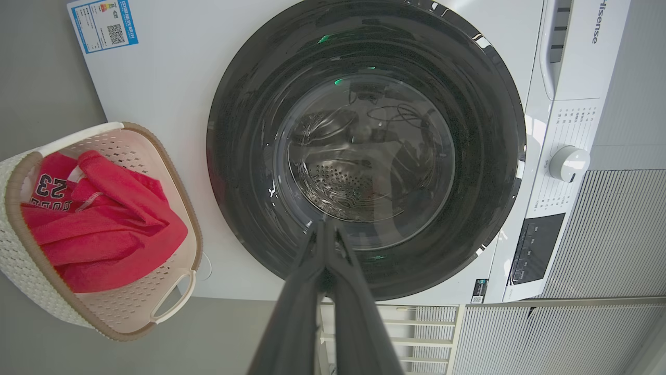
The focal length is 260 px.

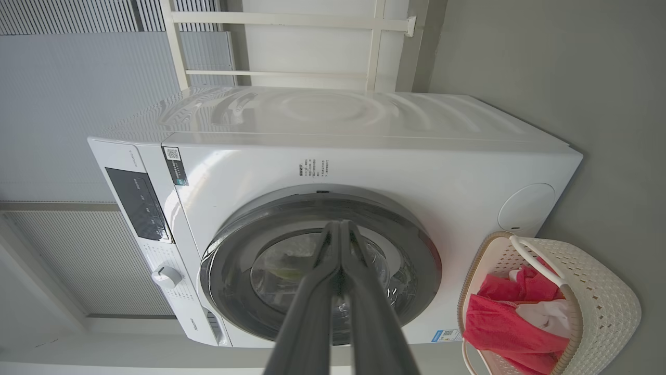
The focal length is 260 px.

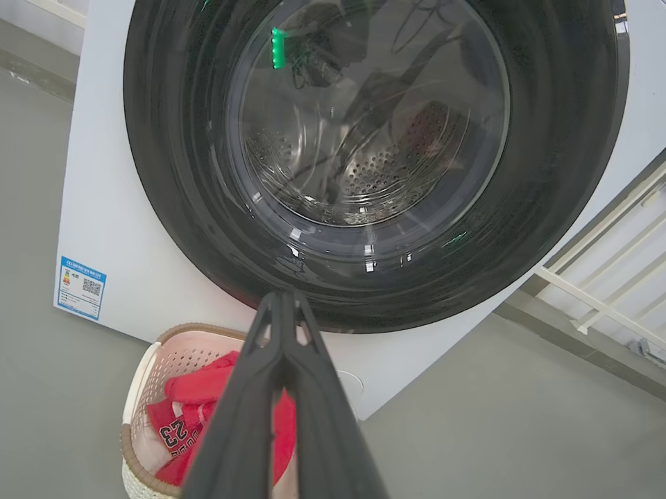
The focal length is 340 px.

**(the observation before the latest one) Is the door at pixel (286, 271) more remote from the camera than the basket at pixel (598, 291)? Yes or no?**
Yes

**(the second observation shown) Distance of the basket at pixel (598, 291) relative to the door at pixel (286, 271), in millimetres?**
487 mm

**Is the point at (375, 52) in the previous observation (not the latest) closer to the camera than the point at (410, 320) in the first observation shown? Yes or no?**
Yes

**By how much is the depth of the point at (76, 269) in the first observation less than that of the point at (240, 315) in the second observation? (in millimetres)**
225 mm

